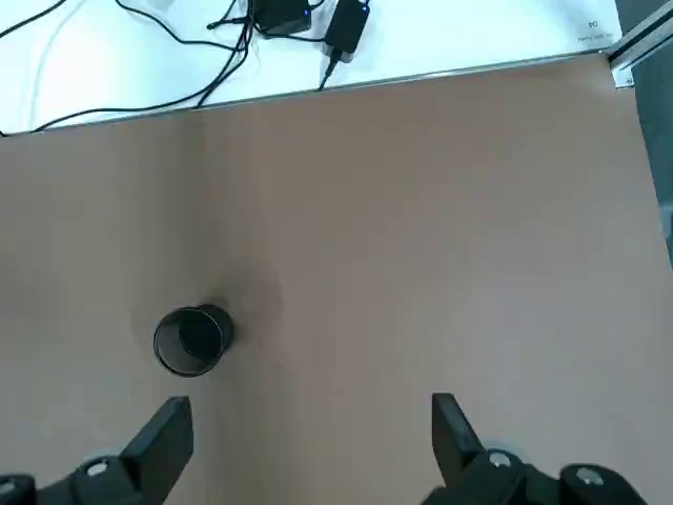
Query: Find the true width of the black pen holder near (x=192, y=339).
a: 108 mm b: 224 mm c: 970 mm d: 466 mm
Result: a
